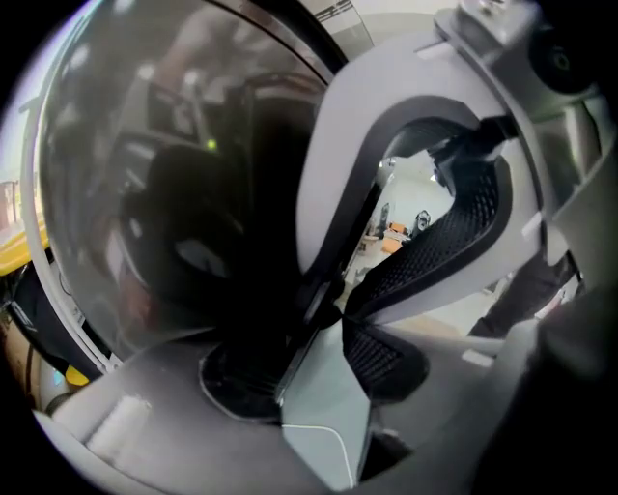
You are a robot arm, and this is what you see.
depth of the spot at pixel (350,354) (centimeters) = 8.2
the spot at pixel (357,355) depth from viewpoint (centimeters) = 7.4
3D distance between the spot at pixel (357,355) and the spot at pixel (350,354) (centimeters) = 1.0
